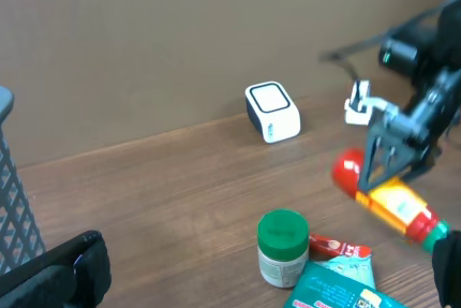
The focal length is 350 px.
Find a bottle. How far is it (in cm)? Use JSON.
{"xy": [393, 201], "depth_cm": 41.6}
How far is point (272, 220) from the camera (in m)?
0.446
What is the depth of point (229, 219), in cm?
56.1
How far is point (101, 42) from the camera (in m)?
0.649
